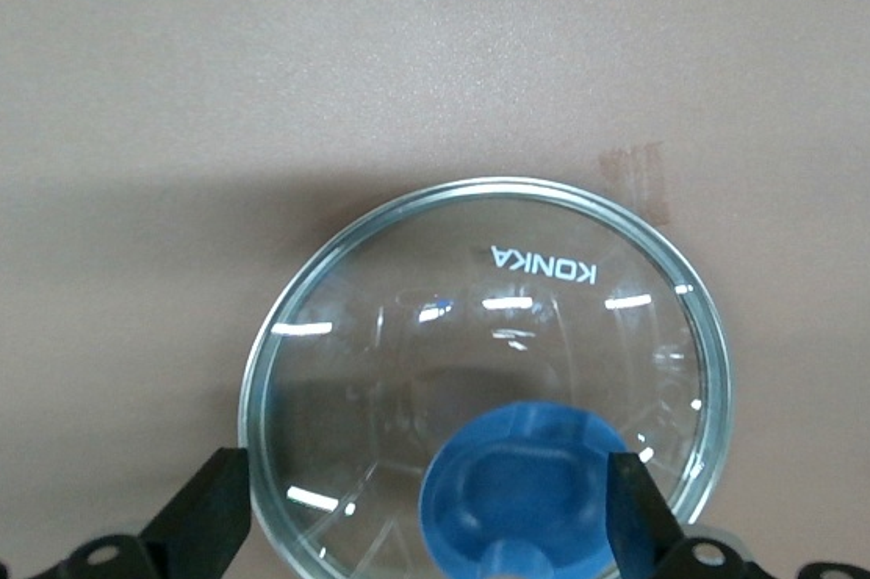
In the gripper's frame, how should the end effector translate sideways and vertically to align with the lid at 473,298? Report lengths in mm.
Go 12 mm right and 36 mm up.
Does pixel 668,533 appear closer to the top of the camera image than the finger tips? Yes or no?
No.
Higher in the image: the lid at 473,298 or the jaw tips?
In the image, the lid at 473,298 appears higher than the jaw tips.
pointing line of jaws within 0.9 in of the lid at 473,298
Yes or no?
No.
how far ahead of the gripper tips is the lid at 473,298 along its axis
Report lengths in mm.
About 50 mm along the axis.
